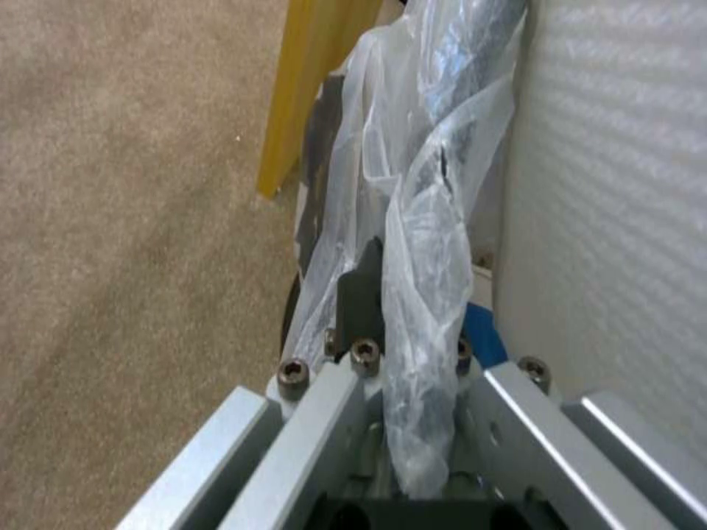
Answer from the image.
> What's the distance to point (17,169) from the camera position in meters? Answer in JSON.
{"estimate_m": 0.37}
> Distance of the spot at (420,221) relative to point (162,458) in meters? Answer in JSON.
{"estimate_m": 0.32}
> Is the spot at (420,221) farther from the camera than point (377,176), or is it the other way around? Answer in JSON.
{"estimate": "point (377,176)"}
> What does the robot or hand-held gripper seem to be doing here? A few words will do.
Picking up or holding clear plastic
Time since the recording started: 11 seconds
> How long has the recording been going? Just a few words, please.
11 seconds
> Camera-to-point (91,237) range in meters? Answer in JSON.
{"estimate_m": 0.37}
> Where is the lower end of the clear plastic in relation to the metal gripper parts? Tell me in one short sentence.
The lower end of the clear plastic is between the metal gripper parts.
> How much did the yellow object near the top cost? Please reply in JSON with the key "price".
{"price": "can't tell from the photo"}
